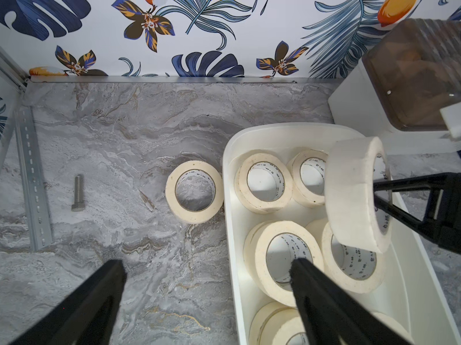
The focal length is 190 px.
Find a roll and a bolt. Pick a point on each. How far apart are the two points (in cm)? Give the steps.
Roll: at (357, 161), depth ≈ 20.2 cm
Bolt: at (78, 206), depth ≈ 35.8 cm
Gap in the image plane ≈ 40.3 cm
Depth gap = 35.8 - 20.2 = 15.6 cm
Total distance = √(gap in the image plane² + depth gap²) = √(40.3² + 15.6²) = 43.2 cm
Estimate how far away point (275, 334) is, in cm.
27.5
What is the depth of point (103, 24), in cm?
41.5
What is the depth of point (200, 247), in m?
0.373
